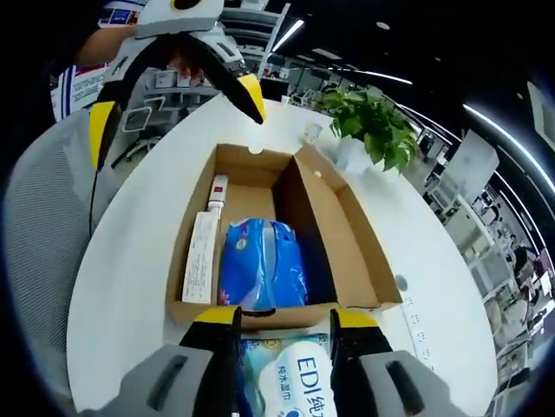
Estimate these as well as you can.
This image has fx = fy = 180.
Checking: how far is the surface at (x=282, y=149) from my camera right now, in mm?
575 mm
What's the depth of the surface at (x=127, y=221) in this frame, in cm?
22.7 cm
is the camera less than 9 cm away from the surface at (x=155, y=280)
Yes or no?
no
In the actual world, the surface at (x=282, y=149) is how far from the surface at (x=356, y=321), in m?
0.574 m
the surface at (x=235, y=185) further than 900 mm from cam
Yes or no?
no
